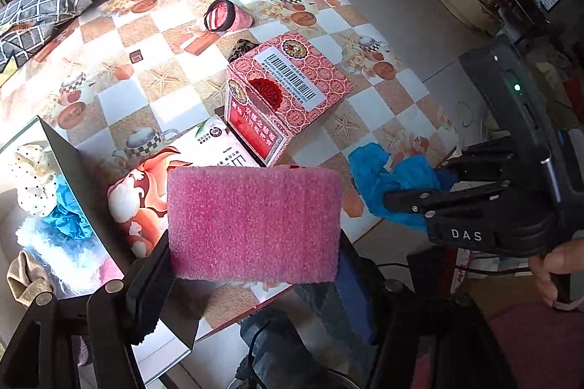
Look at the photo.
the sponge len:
6.7 centimeters
